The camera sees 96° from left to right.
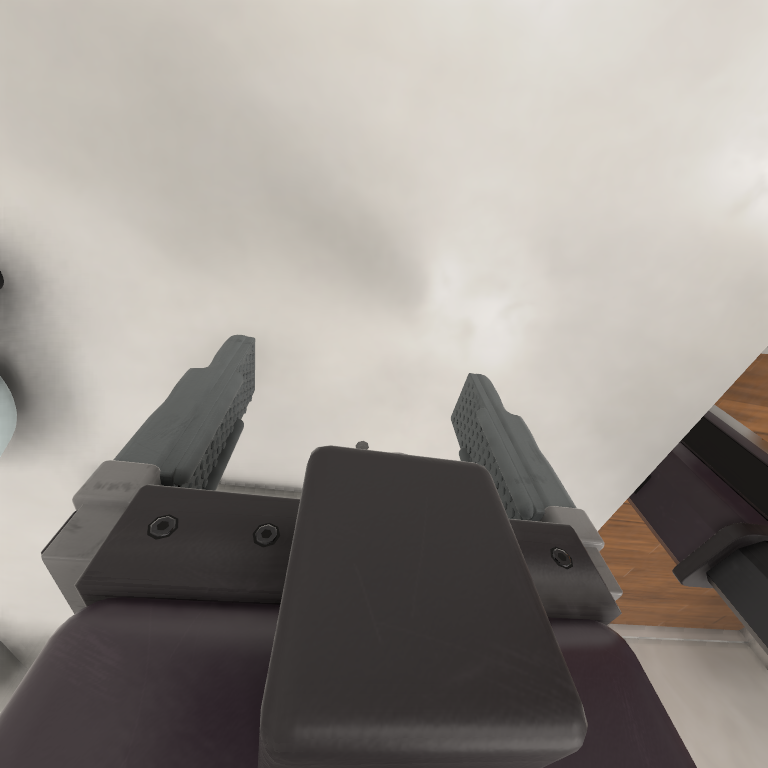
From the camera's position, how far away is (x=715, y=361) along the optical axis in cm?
25.0

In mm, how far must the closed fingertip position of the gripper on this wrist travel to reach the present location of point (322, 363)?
87

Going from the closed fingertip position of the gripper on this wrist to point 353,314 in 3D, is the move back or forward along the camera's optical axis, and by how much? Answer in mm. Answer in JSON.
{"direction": "forward", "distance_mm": 60}

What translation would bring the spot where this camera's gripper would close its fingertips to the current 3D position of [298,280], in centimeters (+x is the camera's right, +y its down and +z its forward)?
(-4.1, -6.1, 4.7)

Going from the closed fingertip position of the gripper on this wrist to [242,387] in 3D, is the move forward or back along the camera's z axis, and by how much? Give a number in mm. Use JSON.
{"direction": "back", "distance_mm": 27}

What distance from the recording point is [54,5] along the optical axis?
5.49 inches

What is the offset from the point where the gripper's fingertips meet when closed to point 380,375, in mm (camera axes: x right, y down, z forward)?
(8, -5, 87)

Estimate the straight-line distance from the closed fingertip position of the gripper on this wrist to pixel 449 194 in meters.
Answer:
0.113

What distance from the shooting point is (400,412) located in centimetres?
26.4

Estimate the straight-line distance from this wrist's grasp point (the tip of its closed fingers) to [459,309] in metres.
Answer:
0.097

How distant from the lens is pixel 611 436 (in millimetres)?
288

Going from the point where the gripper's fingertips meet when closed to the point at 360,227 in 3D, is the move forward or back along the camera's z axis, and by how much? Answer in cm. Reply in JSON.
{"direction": "forward", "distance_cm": 3.2}

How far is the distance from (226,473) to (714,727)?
12.255 feet

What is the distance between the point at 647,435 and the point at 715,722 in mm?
3572

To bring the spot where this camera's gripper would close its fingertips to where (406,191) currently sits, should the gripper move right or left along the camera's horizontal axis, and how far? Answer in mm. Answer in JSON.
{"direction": "right", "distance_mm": 22}

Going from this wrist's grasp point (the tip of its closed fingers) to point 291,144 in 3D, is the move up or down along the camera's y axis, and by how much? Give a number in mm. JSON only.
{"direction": "up", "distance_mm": 117}

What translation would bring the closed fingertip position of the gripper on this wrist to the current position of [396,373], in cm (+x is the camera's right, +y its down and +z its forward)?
(1.9, -0.6, 8.6)

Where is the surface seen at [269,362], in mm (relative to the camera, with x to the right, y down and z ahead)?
(-79, -15, 235)

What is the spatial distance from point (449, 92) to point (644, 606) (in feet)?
11.452

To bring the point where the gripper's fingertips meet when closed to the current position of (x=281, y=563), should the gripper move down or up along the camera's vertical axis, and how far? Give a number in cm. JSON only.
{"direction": "down", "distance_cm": 3.3}
